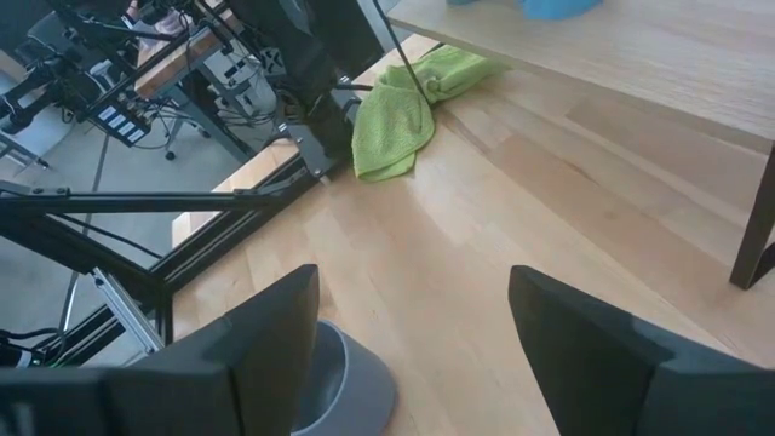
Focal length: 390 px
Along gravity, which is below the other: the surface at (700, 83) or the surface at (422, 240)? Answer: The surface at (422, 240) is lower.
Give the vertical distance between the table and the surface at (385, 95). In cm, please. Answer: Its height is 6 cm.
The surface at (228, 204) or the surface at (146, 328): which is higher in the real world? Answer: It's the surface at (228, 204).
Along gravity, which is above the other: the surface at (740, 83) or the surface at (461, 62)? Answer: The surface at (740, 83) is higher.
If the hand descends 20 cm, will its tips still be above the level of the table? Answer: Yes
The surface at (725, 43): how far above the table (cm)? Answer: It's 15 cm up.
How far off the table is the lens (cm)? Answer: The camera is at 33 cm.
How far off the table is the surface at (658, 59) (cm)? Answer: Its height is 15 cm.
